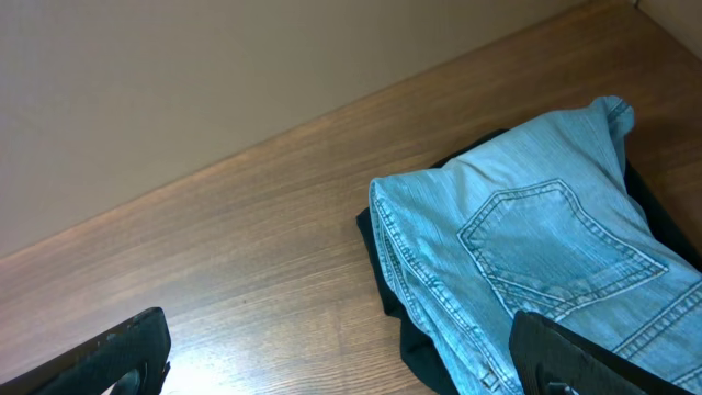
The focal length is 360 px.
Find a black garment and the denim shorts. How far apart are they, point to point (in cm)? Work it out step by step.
Black garment: pixel (422, 340), depth: about 31.8 cm
Denim shorts: pixel (527, 252), depth: about 31.5 cm
Offset in the image plane: about 12.1 cm
Depth offset = 31.8 - 31.5 = 0.3 cm
Straight-line distance = sqrt(offset in the image plane^2 + depth offset^2) = sqrt(12.1^2 + 0.3^2) = 12.1 cm
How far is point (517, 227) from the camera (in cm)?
32.9
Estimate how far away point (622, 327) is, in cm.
25.3
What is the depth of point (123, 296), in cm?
52.1
